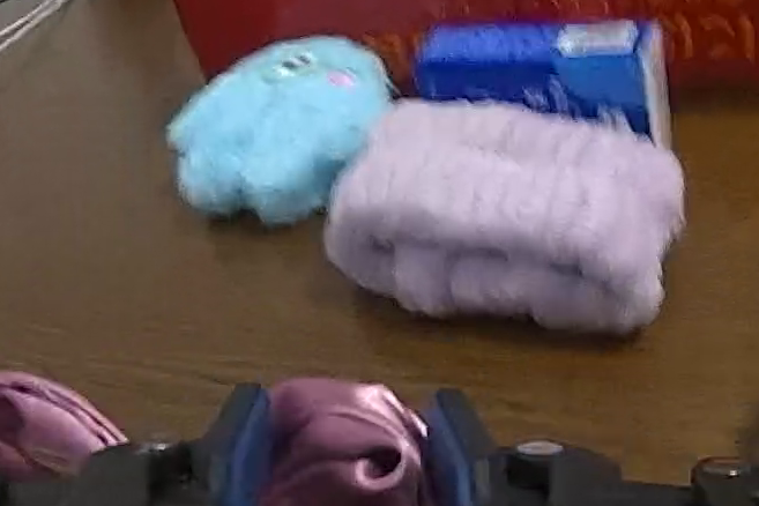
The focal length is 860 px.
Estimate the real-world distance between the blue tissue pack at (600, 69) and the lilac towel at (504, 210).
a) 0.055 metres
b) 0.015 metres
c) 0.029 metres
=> a
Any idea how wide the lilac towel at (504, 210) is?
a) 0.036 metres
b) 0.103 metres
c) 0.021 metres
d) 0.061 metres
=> d
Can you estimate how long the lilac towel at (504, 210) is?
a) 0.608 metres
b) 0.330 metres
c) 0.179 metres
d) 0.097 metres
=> d
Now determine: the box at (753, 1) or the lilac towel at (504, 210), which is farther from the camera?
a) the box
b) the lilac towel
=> a
